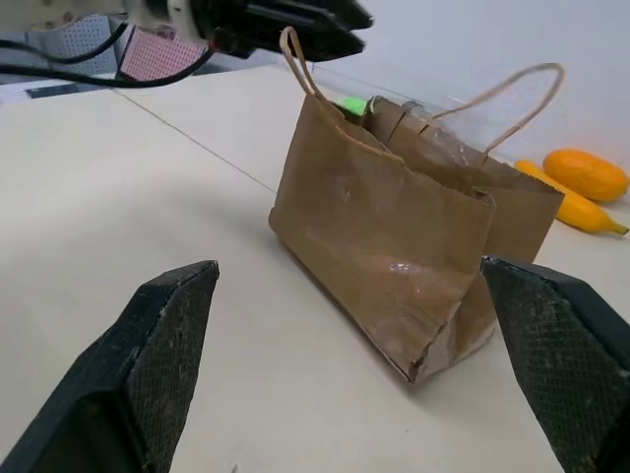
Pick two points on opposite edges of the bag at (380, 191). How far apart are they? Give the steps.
Real span ~ 14.5 cm
Endpoints: (323, 285), (425, 120)
Apparent span = sqrt((425 - 323)**2 + (285 - 120)**2) = 194 px
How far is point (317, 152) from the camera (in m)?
0.302
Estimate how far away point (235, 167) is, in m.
0.496
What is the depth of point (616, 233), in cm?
50.9
